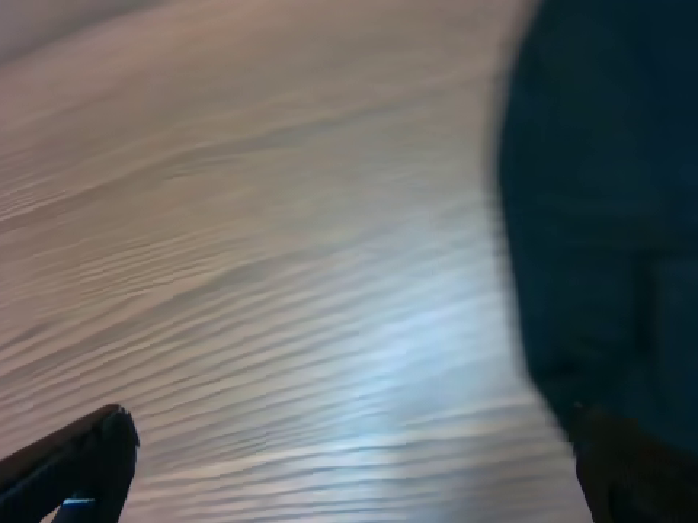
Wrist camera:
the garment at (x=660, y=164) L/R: right
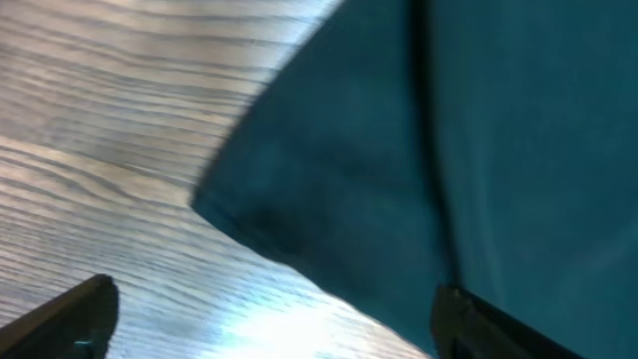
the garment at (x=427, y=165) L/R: right
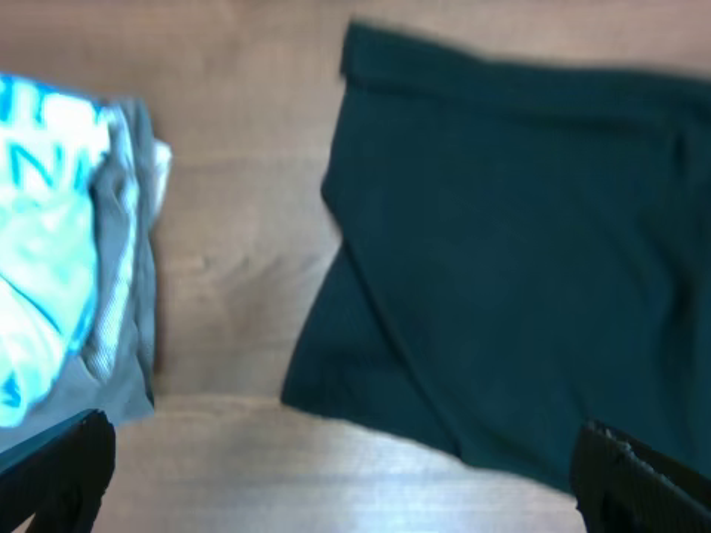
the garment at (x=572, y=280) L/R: right
